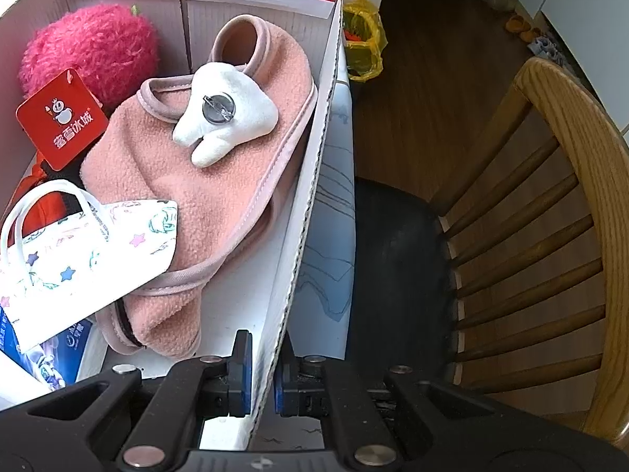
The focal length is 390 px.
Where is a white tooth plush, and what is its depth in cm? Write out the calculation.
Position in the image: (257, 114)
Endpoints: (182, 145), (255, 82)
Size in the image = sqrt((255 - 182)^2 + (145 - 82)^2) = 96 px
True size ≈ 5.3 cm
Distance = focal length * true size / size in the image = 390 * 5.3 / 96 = 21.5 cm
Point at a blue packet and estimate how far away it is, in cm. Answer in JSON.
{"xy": [55, 361], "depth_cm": 16.7}
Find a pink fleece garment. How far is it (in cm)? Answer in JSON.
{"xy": [231, 202], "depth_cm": 20.5}
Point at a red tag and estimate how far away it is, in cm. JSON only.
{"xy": [60, 118], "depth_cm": 18.5}
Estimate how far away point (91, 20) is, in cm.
19.0
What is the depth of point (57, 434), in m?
0.055
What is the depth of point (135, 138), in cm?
21.2
